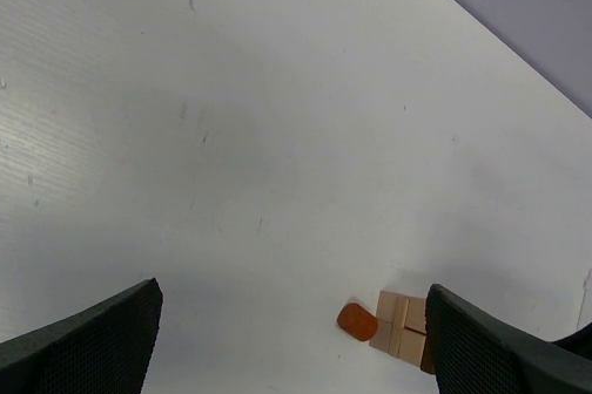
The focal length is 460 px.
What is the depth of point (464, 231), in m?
0.554
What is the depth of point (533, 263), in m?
0.632
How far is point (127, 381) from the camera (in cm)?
12.2
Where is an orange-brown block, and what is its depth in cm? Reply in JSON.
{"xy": [355, 319], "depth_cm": 44.6}
